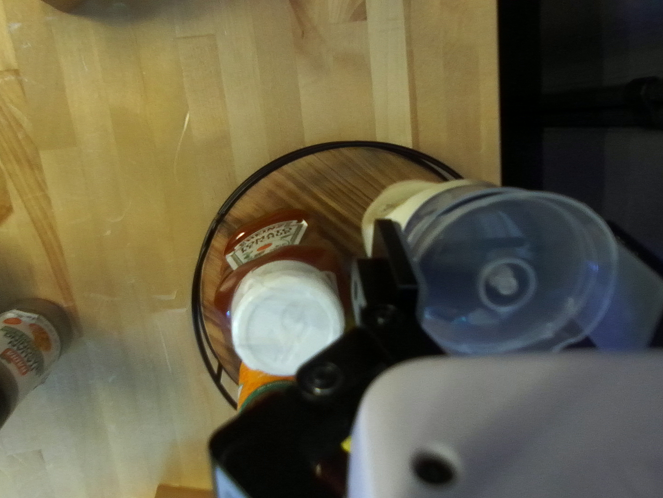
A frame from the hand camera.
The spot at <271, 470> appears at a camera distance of 91 millimeters.
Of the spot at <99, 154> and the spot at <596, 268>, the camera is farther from the spot at <99, 154>.
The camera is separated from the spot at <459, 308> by 157 millimeters.
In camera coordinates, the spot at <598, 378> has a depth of 89 millimeters.
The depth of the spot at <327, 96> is 368 millimeters.
